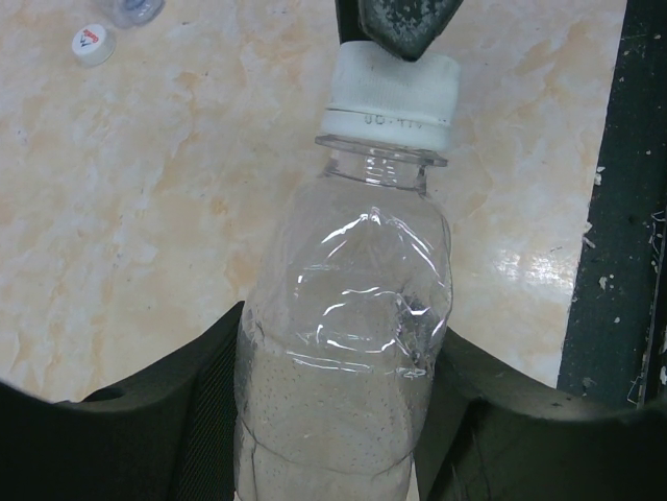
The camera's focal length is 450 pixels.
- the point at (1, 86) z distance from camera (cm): 38.0
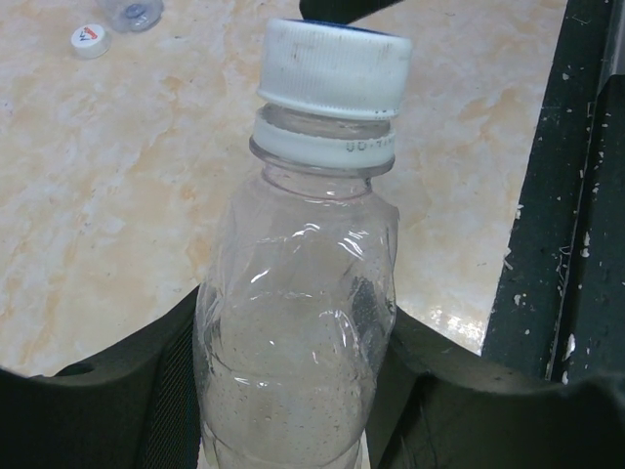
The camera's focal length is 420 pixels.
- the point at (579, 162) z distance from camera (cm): 30.5
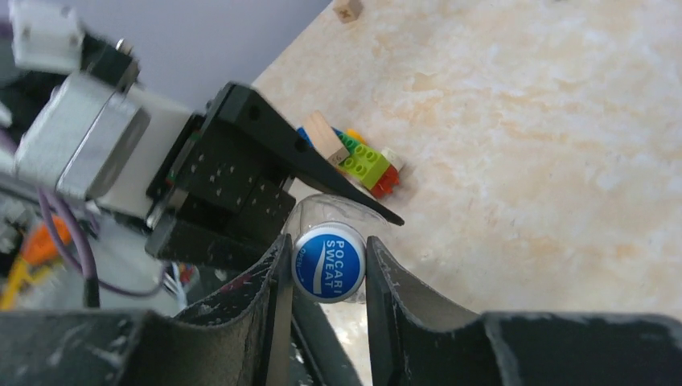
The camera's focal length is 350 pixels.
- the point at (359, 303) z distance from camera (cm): 31.6
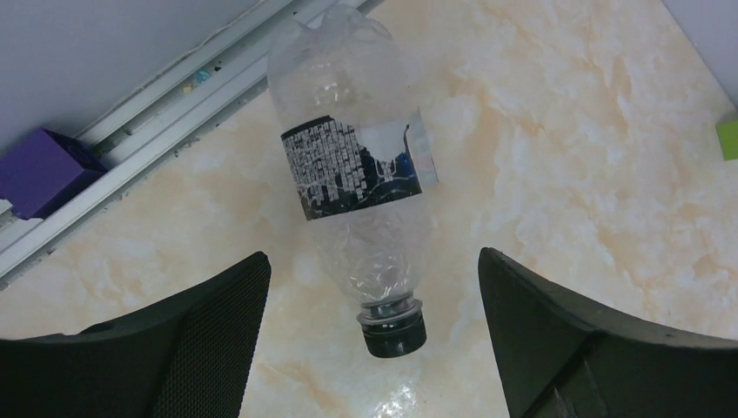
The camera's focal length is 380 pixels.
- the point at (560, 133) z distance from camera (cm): 23.2
